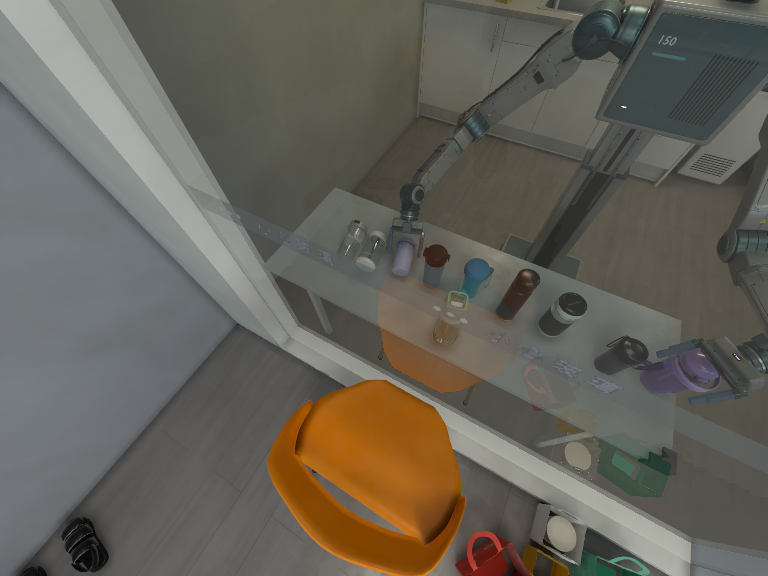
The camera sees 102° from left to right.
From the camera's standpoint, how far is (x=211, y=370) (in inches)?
68.93

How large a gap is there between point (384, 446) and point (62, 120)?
1.306 m

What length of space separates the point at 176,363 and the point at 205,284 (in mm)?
495

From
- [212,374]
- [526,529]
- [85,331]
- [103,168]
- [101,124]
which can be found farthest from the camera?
[212,374]

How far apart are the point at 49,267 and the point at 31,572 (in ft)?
4.364

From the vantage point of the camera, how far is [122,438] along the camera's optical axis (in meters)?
1.499

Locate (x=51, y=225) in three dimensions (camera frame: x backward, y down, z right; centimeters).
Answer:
(-94.1, -18.9, -100.5)

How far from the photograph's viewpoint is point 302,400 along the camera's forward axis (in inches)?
65.21

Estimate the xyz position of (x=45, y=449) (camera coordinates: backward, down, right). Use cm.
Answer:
(-119.9, 62.2, -130.3)

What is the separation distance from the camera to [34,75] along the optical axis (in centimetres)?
62.5

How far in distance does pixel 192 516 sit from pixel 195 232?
130.5 cm

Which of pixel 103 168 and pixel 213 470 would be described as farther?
pixel 213 470

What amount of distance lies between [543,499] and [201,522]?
4.988ft

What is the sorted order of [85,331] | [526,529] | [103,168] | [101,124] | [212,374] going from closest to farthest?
[101,124], [103,168], [85,331], [526,529], [212,374]

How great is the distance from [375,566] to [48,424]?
1329 mm

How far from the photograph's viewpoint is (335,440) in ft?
3.755

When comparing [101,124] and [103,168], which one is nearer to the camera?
[101,124]

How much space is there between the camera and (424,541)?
96.7 centimetres

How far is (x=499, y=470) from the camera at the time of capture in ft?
4.690

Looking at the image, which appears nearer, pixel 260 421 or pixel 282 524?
pixel 282 524

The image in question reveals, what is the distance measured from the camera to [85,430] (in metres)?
1.313

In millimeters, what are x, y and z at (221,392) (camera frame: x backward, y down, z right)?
(-1686, 566, -880)

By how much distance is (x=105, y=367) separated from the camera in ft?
4.188
